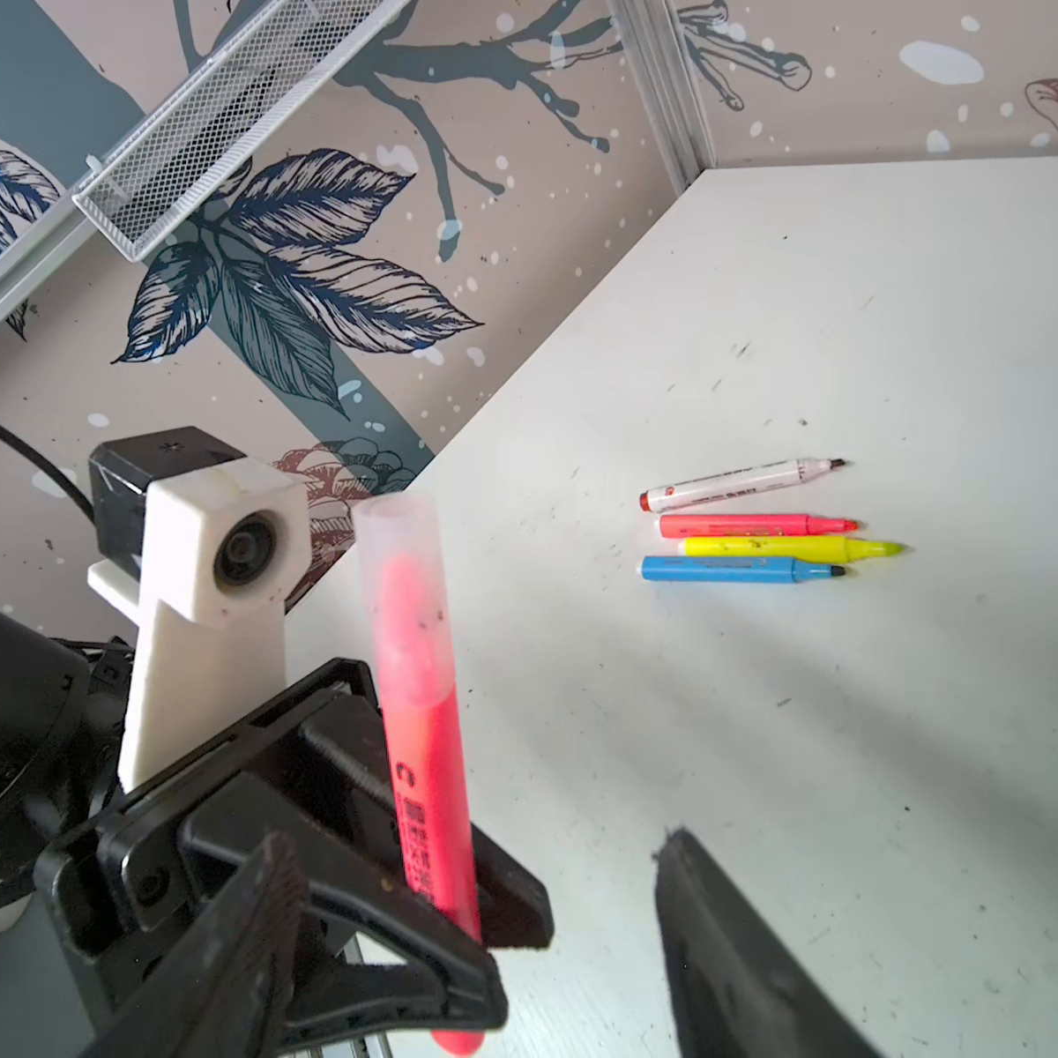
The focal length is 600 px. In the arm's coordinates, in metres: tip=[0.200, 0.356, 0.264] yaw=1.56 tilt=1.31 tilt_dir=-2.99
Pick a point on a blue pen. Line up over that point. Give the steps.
Blue pen: pixel (755, 570)
Spot straight below the gripper: (786, 1049)
Offset right in the image: about 0.060 m (measured parallel to the ground, though from here the point appears left of the landing spot)
Offset up in the image: about 0.205 m
Image right, in the arm's axes = (cos(yaw), sin(yaw)) = (cos(1.56), sin(1.56)) = (0.011, 1.000)
Image up, in the arm's axes = (-sin(yaw), cos(yaw)) = (-1.000, 0.011)
Move = offset right * image right + offset up * image up = 0.060 * (0.011, 1.000) + 0.205 * (-1.000, 0.011) = (-0.204, 0.062) m
New position = tip + move = (0.200, 0.356) + (-0.204, 0.062) = (-0.004, 0.418) m
Length of the move = sqrt((-0.204)^2 + 0.062^2) = 0.213 m
Lined up already (within 0.02 m)? 0.213 >= 0.02, so no
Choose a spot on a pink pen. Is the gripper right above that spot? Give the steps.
Pink pen: pixel (443, 850)
Spot straight below the gripper: (786, 1049)
Offset right in the image: about -0.021 m
Offset up in the image: about 0.012 m
Image right, in the arm's axes = (cos(yaw), sin(yaw)) = (cos(1.56), sin(1.56)) = (0.011, 1.000)
Image up, in the arm's axes = (-sin(yaw), cos(yaw)) = (-1.000, 0.011)
Move = offset right * image right + offset up * image up = -0.021 * (0.011, 1.000) + 0.012 * (-1.000, 0.011) = (-0.012, -0.021) m
New position = tip + move = (0.200, 0.356) + (-0.012, -0.021) = (0.188, 0.335) m
Length of the move = sqrt((-0.012)^2 + (-0.021)^2) = 0.024 m
Lined up (within 0.02 m)? 0.024 >= 0.02, so no
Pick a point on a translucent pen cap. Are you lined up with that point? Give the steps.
Translucent pen cap: pixel (407, 619)
Spot straight below the gripper: (786, 1049)
Offset right in the image: about -0.002 m
Offset up in the image: about 0.033 m
Image right, in the arm's axes = (cos(yaw), sin(yaw)) = (cos(1.56), sin(1.56)) = (0.011, 1.000)
Image up, in the arm's axes = (-sin(yaw), cos(yaw)) = (-1.000, 0.011)
Move = offset right * image right + offset up * image up = -0.002 * (0.011, 1.000) + 0.033 * (-1.000, 0.011) = (-0.033, -0.002) m
New position = tip + move = (0.200, 0.356) + (-0.033, -0.002) = (0.167, 0.354) m
Length of the move = sqrt((-0.033)^2 + (-0.002)^2) = 0.033 m
Lined up (within 0.02 m)? 0.033 >= 0.02, so no
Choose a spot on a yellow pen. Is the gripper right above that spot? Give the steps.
Yellow pen: pixel (813, 548)
Spot straight below the gripper: (786, 1049)
Offset right in the image: about 0.094 m
Offset up in the image: about 0.205 m
Image right, in the arm's axes = (cos(yaw), sin(yaw)) = (cos(1.56), sin(1.56)) = (0.011, 1.000)
Image up, in the arm's axes = (-sin(yaw), cos(yaw)) = (-1.000, 0.011)
Move = offset right * image right + offset up * image up = 0.094 * (0.011, 1.000) + 0.205 * (-1.000, 0.011) = (-0.204, 0.096) m
New position = tip + move = (0.200, 0.356) + (-0.204, 0.096) = (-0.004, 0.452) m
Length of the move = sqrt((-0.204)^2 + 0.096^2) = 0.225 m
Lined up (within 0.02 m)? 0.225 >= 0.02, so no
